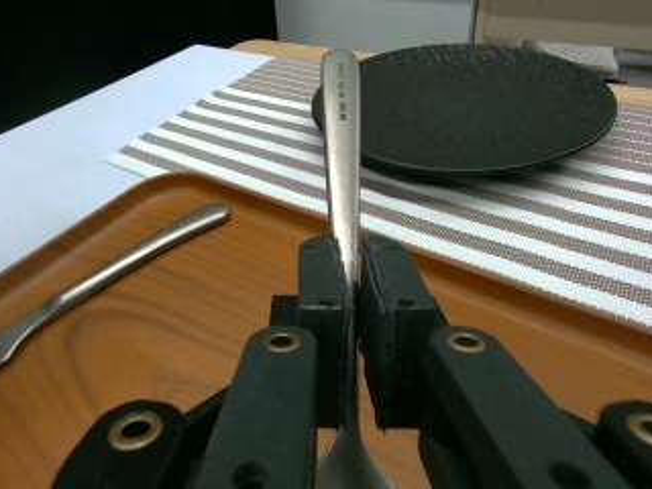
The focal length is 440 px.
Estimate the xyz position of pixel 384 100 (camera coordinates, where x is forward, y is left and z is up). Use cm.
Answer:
(35.5, -4.6, 11.5)

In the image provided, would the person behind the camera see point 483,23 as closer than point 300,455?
No

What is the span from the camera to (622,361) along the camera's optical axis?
0.180m

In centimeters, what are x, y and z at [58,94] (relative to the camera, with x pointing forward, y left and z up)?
(98.9, 61.6, 34.4)

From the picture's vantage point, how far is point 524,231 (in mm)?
244

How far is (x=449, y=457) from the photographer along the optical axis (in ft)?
0.218

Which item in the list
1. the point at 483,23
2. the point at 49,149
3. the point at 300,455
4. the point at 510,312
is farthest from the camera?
the point at 483,23

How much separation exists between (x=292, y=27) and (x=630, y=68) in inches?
51.55

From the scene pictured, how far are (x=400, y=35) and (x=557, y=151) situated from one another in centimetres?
131.3

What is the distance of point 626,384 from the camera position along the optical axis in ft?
0.566

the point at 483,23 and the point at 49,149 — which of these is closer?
the point at 49,149

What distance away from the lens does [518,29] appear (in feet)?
4.160

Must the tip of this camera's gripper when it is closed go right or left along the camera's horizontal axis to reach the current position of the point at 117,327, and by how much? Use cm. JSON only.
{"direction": "left", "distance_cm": 10.7}

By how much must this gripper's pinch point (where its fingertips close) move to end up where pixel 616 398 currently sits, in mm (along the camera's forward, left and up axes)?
(56, -104, -51)

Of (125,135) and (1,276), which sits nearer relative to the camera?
(1,276)

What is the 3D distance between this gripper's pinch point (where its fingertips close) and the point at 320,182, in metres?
0.188

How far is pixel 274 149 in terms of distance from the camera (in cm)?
33.3

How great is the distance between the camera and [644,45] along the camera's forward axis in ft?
3.751

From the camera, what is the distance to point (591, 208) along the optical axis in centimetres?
25.4

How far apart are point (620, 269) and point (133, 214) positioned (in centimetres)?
27.6

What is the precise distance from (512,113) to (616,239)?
131 millimetres

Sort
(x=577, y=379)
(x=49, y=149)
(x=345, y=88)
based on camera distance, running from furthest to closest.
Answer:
(x=49, y=149) → (x=577, y=379) → (x=345, y=88)

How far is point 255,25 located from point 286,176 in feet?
4.224

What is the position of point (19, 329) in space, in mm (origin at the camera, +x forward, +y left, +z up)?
(210, 150, -41)

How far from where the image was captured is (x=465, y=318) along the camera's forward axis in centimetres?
20.1

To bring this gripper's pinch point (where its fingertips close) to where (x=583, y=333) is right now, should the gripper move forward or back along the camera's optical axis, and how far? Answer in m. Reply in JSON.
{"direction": "forward", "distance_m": 0.076}

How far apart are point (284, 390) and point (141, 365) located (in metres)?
0.163
